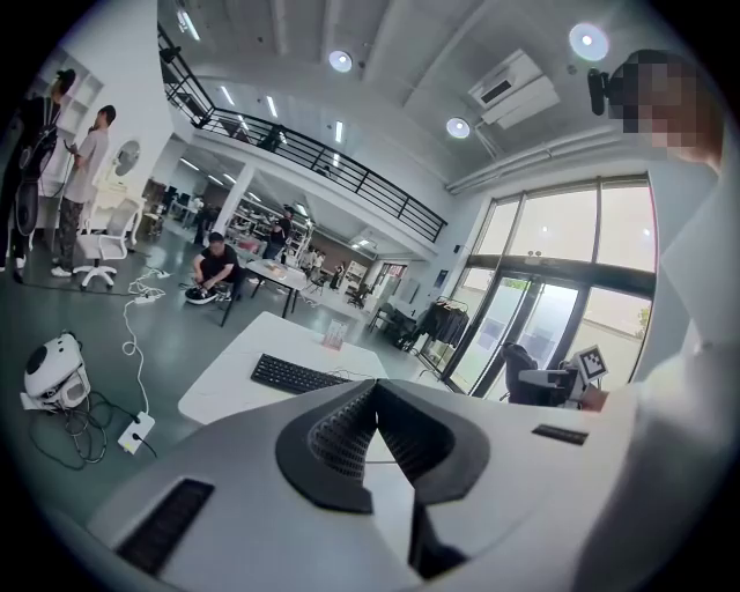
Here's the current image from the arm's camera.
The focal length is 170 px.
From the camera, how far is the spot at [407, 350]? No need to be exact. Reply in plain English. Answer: Depth: 13 feet.
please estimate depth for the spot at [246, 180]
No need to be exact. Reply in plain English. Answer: Its depth is about 11 feet.
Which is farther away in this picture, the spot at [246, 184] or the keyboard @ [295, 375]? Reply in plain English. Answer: The farther one is the spot at [246, 184].
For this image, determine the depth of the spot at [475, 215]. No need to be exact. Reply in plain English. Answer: I'd say 13 feet.
